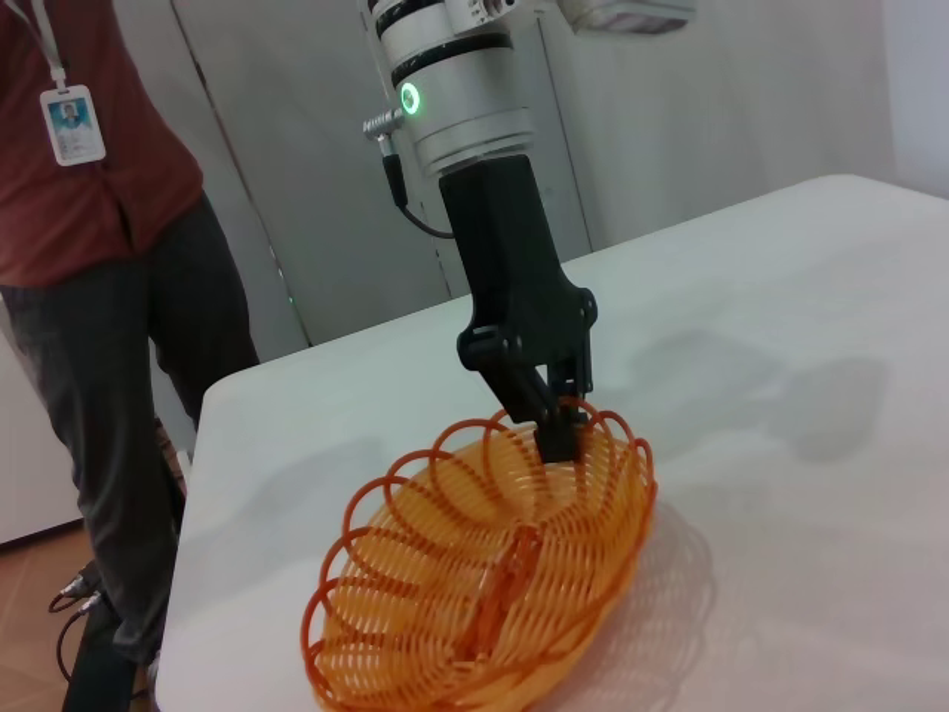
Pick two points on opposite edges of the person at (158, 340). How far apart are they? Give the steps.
Physical size: about 31.3 cm
Endpoints: (29, 361), (249, 327)
Size in pixels = sqrt((249 - 29)^2 + (361 - 327)^2) = 223 px
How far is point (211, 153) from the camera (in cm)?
183.4
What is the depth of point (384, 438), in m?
0.58
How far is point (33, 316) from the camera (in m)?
1.14
